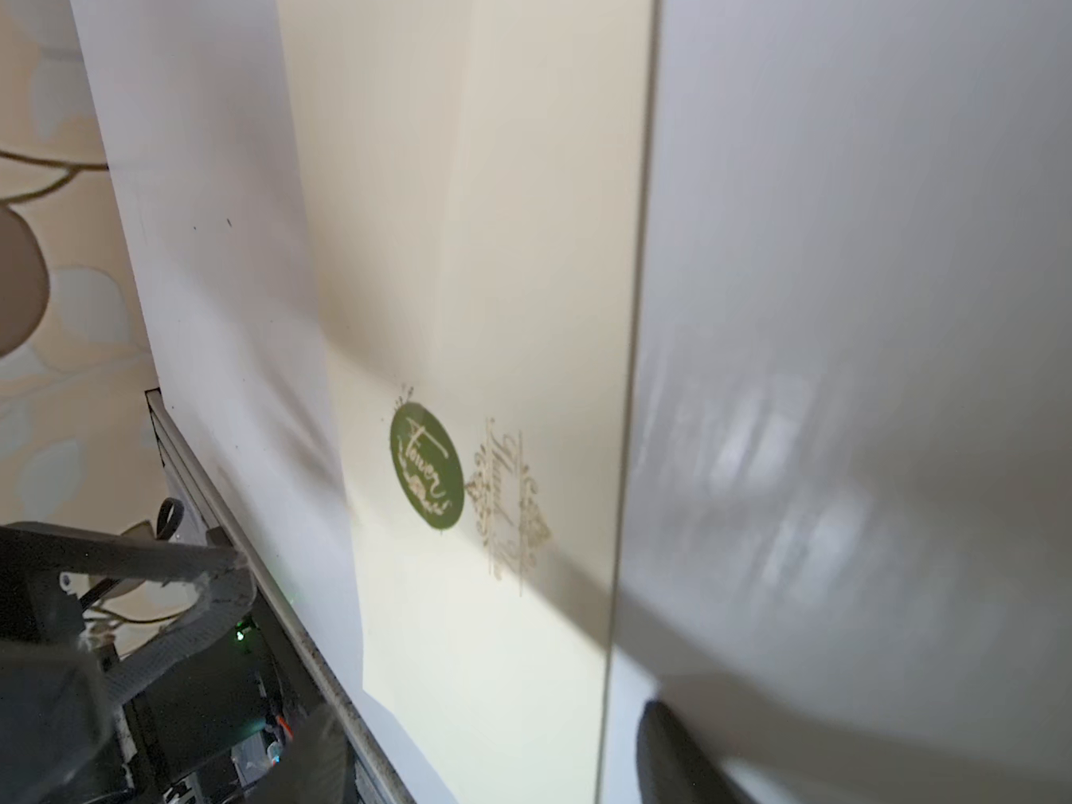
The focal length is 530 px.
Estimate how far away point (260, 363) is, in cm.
21.9
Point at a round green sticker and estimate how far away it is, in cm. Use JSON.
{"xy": [425, 458], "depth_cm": 13.5}
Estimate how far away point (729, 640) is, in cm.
8.0
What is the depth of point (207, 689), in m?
0.285
